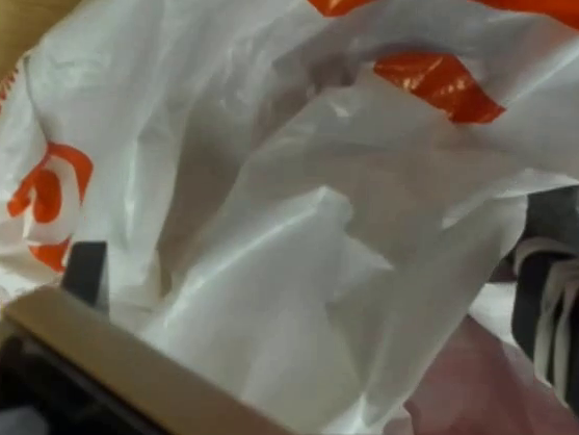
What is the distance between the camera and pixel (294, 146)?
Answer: 7.0 inches
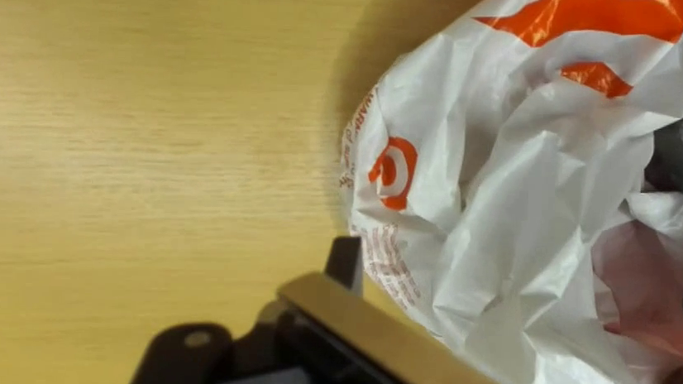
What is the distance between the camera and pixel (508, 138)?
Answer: 9.5 inches
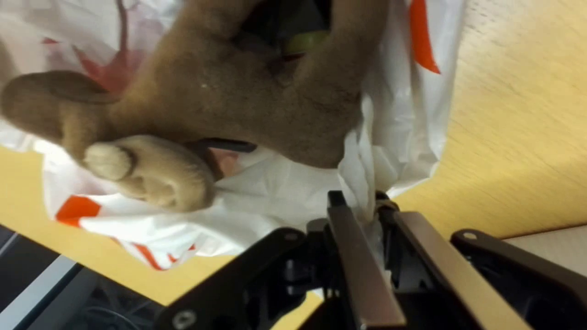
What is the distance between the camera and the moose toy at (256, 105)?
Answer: 6.2 inches
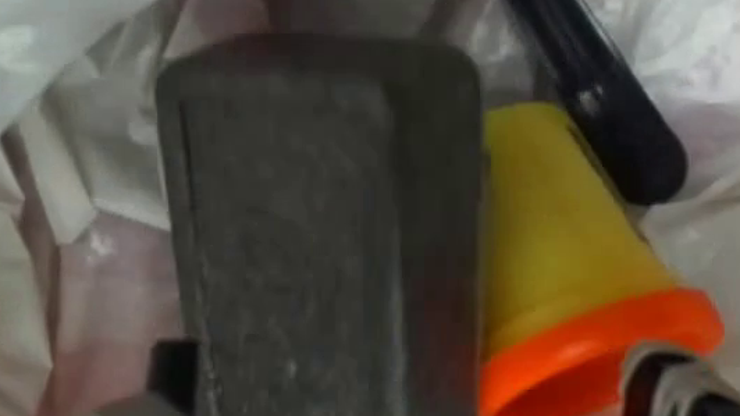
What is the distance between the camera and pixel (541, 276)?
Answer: 7.6 inches
